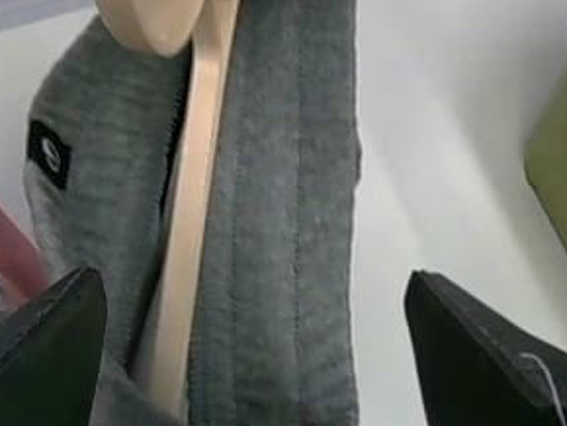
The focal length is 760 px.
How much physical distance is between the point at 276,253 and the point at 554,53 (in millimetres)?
554

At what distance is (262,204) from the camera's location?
239 millimetres

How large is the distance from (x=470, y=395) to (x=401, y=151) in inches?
21.84

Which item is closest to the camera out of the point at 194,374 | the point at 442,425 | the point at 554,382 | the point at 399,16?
the point at 554,382

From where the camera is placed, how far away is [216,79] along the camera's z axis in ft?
0.60

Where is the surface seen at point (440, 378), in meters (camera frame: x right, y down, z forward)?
(0.026, 0.027, 0.125)

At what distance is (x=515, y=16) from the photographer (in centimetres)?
71.8

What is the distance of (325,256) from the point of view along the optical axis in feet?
0.79

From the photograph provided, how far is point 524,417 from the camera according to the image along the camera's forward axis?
0.09 m

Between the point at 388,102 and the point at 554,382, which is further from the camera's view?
the point at 388,102

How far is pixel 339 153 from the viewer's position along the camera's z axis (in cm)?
24.1

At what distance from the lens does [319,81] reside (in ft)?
0.79

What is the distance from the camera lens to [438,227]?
62.7cm

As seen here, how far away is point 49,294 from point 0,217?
13.44 inches

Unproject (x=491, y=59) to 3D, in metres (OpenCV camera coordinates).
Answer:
(0.190, -0.141, 0.696)

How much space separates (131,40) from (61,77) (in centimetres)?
12.2

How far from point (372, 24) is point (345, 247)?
1.644ft

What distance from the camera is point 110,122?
0.24 metres

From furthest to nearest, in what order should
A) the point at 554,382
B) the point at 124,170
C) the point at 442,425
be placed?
the point at 124,170, the point at 442,425, the point at 554,382

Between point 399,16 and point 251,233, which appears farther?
point 399,16

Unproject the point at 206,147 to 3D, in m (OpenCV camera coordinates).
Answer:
(-0.018, -0.016, 0.180)

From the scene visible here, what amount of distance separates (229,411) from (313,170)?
7.8 centimetres
